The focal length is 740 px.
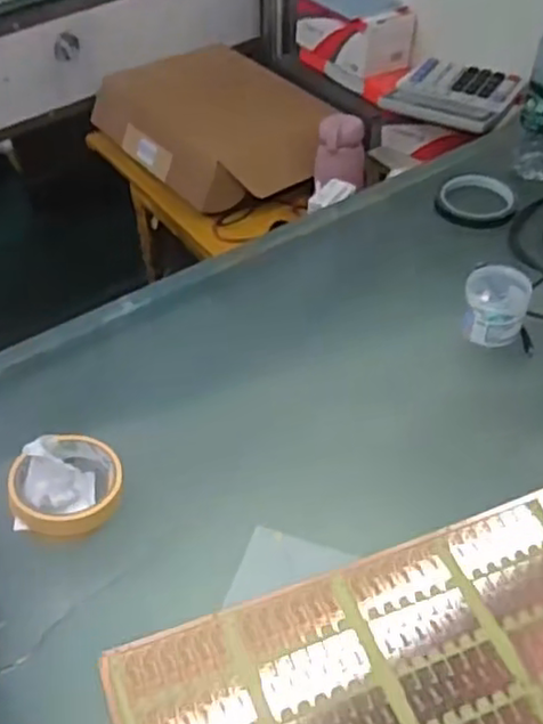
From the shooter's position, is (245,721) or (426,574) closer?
(245,721)

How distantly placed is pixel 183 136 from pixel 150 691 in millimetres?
866

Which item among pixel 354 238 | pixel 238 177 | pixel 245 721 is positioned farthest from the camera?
pixel 238 177

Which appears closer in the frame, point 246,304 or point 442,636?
point 442,636

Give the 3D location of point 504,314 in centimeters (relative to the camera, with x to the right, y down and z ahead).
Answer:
(21.7, -4.4, 70.4)

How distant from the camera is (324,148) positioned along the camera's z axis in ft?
3.561

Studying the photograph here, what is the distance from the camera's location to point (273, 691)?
1.625 feet

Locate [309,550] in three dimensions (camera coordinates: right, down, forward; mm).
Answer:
(29, 145, 566)

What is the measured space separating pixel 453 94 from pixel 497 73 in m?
0.076

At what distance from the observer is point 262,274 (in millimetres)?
794

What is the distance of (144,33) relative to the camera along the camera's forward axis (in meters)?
1.299

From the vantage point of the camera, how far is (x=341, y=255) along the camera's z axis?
799mm

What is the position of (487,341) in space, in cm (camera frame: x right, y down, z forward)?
(20.2, -1.8, 70.4)

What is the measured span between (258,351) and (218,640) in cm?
35.9

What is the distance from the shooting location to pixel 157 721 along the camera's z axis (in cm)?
47.8

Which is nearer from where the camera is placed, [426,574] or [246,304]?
[426,574]

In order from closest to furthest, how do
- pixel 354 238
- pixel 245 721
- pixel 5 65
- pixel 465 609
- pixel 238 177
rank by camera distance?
pixel 245 721 → pixel 465 609 → pixel 354 238 → pixel 238 177 → pixel 5 65

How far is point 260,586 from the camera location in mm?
554

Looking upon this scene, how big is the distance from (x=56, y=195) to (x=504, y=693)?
1771mm

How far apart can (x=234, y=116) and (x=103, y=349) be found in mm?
568

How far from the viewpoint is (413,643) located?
1.703ft

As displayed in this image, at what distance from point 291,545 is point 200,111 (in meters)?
0.816

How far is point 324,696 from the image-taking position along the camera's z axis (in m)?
0.494
